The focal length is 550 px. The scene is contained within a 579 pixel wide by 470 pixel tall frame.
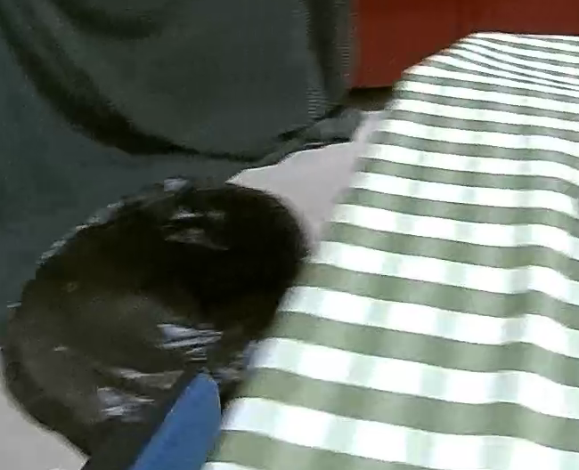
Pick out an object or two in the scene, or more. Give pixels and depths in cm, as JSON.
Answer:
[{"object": "green-and-white checked table", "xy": [466, 366], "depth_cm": 20.1}, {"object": "black bag", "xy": [154, 295], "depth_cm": 44.9}, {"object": "dark green cloth", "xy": [47, 28], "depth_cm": 119.9}]

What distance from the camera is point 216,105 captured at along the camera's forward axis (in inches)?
53.04

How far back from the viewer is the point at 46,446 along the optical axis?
2.822ft

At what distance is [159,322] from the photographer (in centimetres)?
44.5

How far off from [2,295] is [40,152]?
39.9cm

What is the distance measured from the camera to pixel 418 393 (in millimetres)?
197

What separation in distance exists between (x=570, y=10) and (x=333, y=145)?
2.343ft

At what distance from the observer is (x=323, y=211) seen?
118.3cm

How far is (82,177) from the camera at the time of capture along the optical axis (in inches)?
54.21

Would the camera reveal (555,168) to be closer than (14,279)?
Yes

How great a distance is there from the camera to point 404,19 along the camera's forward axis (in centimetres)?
126.0

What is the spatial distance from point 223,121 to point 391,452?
1.261 meters

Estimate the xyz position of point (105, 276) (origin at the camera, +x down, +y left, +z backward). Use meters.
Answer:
(0.033, 0.150, -0.428)

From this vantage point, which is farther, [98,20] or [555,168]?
[98,20]

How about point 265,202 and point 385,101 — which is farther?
point 385,101

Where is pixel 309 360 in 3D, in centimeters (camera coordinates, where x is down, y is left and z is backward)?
(5.0, -0.7, -21.5)

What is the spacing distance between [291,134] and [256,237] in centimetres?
101.0

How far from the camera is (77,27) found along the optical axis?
1228 millimetres
